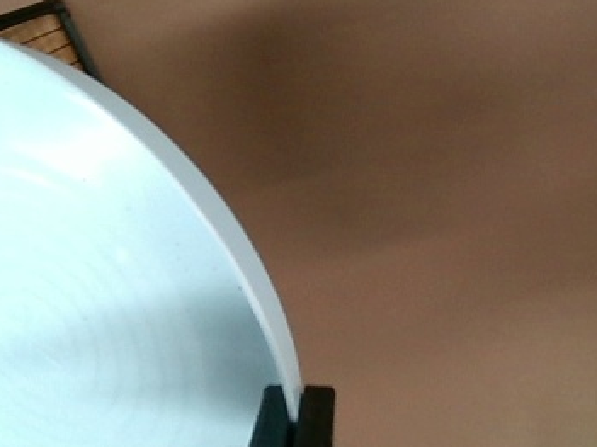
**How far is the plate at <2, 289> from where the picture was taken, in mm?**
206 mm

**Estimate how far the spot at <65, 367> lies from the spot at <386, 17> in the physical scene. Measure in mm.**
331 mm

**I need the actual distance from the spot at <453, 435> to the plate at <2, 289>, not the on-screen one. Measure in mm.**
513 mm

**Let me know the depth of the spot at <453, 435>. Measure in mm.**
624 mm

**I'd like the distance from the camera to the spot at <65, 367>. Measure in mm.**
208 mm

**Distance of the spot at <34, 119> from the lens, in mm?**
172 mm

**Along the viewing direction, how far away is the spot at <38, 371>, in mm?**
213 mm

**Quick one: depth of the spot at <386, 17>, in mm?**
447 mm

